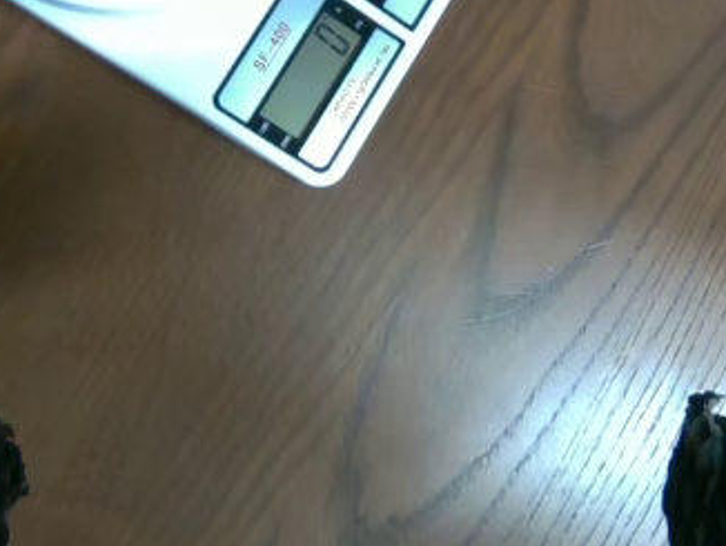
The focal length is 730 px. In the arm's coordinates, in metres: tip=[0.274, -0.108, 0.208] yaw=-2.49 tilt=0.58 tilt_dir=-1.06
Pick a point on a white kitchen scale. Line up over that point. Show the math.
White kitchen scale: pixel (266, 7)
Going straight down, the gripper lands at: (298, 337)
Offset right in the picture ≈ -0.017 m
Offset up in the picture ≈ 0.135 m
Picture right, in the arm's axes = (cos(yaw), sin(yaw)) = (cos(-2.49), sin(-2.49)) = (-0.795, -0.606)
Picture up, in the arm's axes = (-sin(yaw), cos(yaw)) = (0.606, -0.795)
Move = offset right × picture right + offset up × picture up = -0.017 × (-0.795, -0.606) + 0.135 × (0.606, -0.795) = (0.095, -0.097) m
Target = tip + move = (0.274, -0.108) + (0.095, -0.097) = (0.369, -0.205) m
Distance to move = √(0.095² + (-0.097)²) = 0.136 m
Lined up before the move (within 0.02 m)? 0.136 ≥ 0.02, so no
